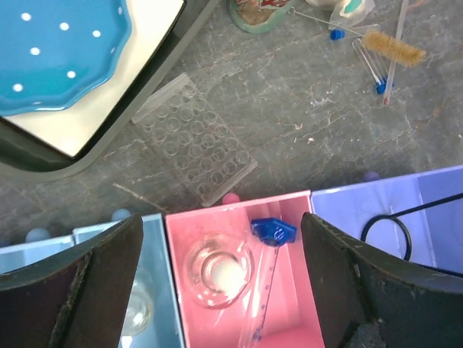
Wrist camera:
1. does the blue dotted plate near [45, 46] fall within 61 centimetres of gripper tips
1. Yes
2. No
1
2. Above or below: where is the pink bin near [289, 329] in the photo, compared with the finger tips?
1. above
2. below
2
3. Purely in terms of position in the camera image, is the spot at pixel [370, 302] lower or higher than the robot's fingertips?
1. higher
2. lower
2
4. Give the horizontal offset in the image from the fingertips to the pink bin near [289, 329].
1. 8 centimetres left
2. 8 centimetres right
2
